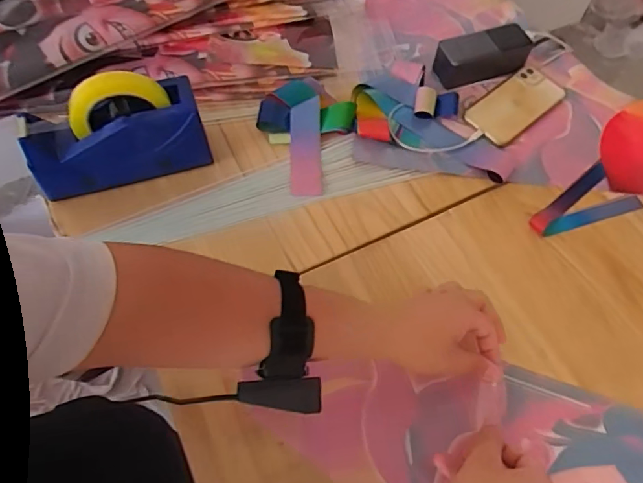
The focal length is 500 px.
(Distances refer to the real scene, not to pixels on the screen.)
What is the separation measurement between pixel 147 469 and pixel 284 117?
45.5 centimetres

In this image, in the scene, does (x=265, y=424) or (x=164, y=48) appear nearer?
(x=265, y=424)

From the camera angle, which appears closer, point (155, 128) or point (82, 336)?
point (82, 336)

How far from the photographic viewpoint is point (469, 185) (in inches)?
25.06

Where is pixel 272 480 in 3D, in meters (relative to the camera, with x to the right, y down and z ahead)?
(-0.045, 0.222, 0.464)

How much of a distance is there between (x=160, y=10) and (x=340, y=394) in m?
0.549

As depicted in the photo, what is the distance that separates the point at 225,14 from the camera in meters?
0.713

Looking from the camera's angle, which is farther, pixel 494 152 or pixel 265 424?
pixel 494 152

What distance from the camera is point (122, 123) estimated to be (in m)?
0.550

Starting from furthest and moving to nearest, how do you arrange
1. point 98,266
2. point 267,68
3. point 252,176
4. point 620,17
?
point 620,17 > point 267,68 > point 252,176 > point 98,266

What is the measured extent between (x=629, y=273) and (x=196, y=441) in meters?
0.512

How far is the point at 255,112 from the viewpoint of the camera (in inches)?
26.87

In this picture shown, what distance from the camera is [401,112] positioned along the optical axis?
691 millimetres

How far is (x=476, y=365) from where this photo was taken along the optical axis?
0.468 metres

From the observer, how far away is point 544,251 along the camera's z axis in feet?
1.947

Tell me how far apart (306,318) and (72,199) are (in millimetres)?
368

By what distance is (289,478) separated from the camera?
46.7cm

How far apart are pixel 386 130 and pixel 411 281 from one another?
21.3cm

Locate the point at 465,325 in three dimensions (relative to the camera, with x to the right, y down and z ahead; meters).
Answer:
(0.134, 0.077, 0.463)

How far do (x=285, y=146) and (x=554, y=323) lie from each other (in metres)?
0.389

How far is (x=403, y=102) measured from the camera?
27.38 inches

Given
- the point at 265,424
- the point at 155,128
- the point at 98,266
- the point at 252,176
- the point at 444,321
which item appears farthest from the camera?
the point at 252,176

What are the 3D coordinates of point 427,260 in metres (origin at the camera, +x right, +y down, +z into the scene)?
(0.124, 0.023, 0.588)
